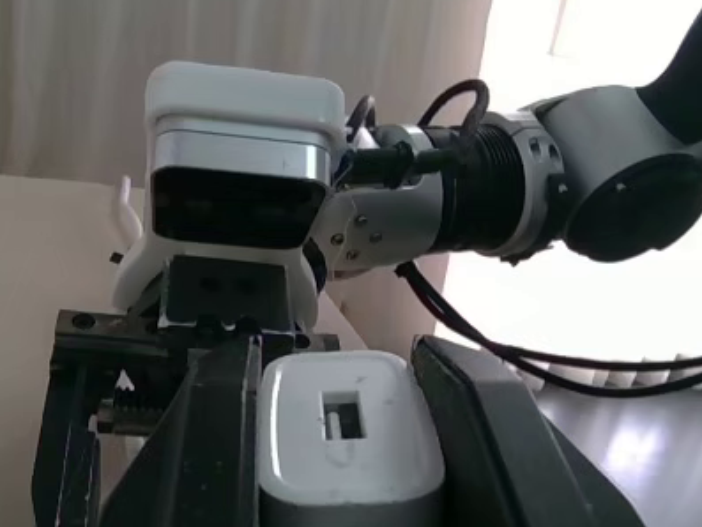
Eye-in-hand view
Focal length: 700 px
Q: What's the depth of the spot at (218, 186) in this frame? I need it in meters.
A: About 0.159 meters.
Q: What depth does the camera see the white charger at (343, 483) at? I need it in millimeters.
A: About 75 millimeters.
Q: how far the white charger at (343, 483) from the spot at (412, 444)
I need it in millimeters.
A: About 10 millimeters.
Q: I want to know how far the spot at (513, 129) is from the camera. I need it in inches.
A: About 12.5 inches.
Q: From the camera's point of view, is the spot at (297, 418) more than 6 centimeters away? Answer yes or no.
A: Yes.
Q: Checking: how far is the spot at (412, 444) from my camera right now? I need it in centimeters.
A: About 8.2 centimeters.
